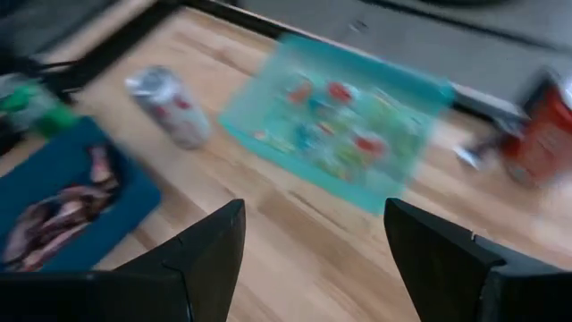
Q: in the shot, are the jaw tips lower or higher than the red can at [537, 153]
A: Lower.
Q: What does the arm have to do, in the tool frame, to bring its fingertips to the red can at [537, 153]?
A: Right: 0.243m, then down: 0.041m, then forward: 0.186m.
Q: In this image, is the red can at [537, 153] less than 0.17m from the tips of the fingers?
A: Nope.
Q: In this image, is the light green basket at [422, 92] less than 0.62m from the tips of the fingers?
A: Yep.
